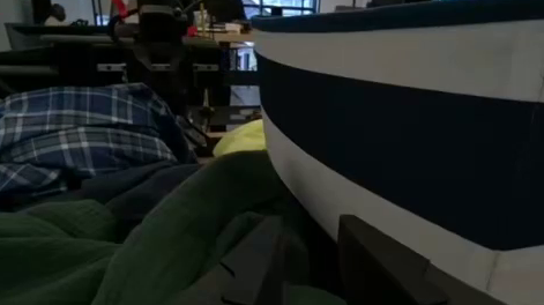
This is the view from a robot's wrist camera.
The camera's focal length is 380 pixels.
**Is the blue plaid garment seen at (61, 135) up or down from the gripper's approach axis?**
down

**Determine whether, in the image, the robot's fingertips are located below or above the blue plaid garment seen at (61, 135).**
below

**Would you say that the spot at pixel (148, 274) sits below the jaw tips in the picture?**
yes

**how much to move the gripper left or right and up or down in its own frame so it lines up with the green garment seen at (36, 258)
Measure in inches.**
left: 6.3; down: 3.1

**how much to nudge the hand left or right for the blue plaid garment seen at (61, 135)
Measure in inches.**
left: 9.0

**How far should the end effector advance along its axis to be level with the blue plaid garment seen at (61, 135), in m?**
0.272

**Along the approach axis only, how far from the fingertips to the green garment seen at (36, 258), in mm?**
101

